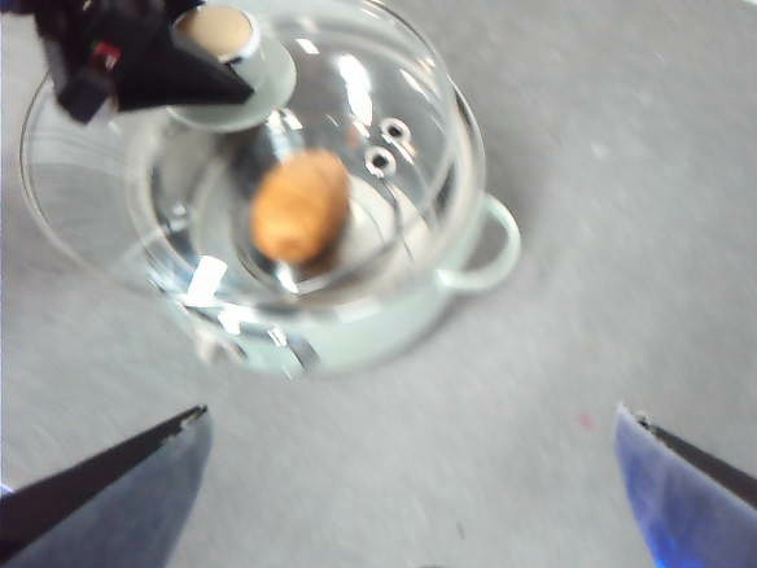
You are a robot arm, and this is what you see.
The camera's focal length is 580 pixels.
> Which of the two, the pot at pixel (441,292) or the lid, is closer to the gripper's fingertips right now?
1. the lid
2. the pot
2
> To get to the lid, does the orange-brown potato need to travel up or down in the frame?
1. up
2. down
1
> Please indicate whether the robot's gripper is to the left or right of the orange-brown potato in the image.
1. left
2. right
2
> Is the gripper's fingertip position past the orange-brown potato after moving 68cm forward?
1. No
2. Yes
2
